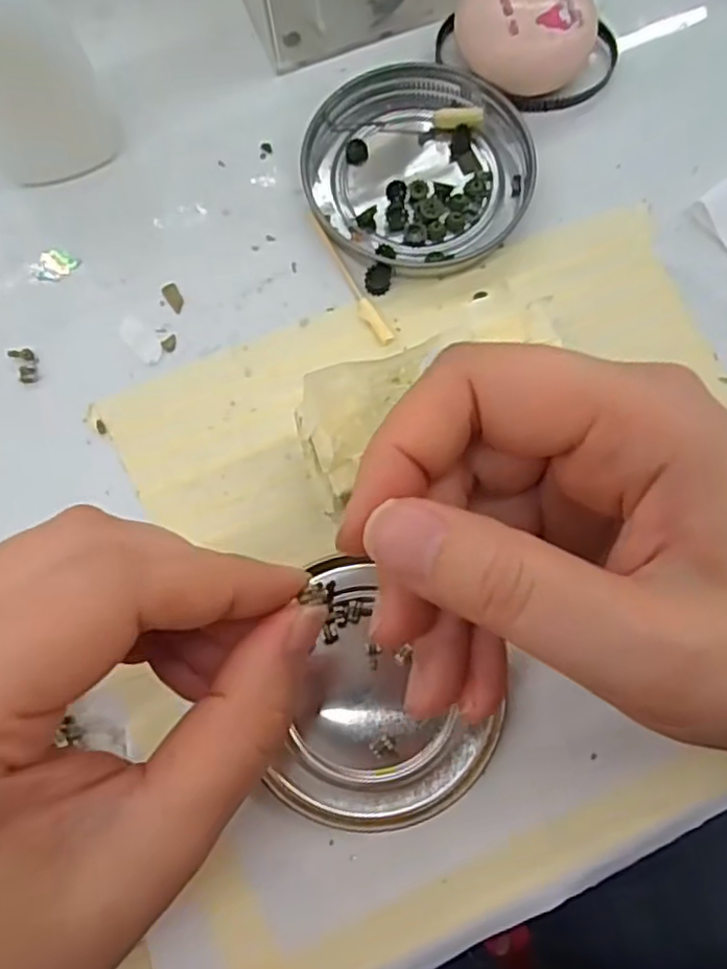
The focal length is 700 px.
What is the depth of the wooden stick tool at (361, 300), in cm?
24.0
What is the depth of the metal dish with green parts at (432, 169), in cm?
24.6
